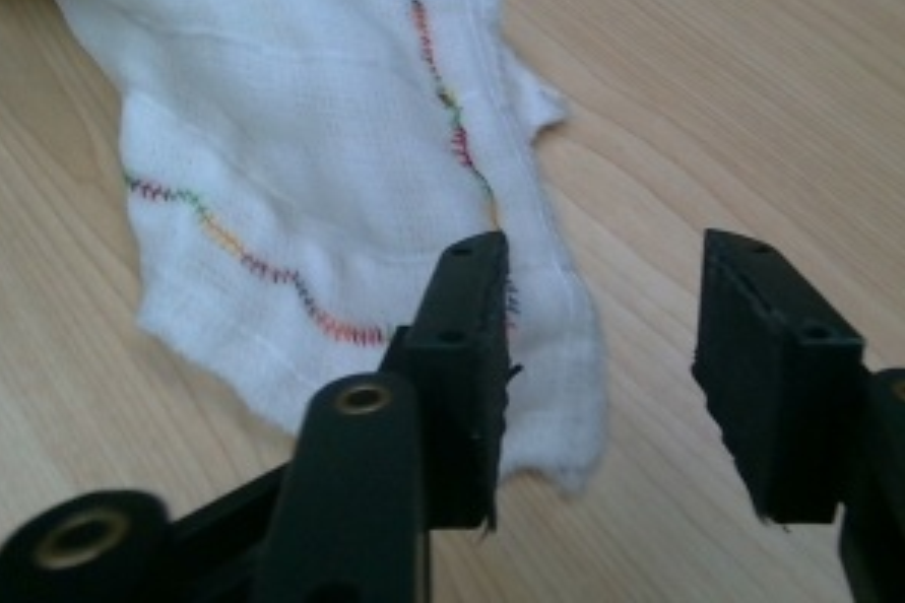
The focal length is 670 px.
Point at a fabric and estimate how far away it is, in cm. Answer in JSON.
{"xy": [339, 108], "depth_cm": 16.7}
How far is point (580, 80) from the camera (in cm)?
21.3
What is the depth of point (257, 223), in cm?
16.4
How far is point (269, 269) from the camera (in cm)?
15.8
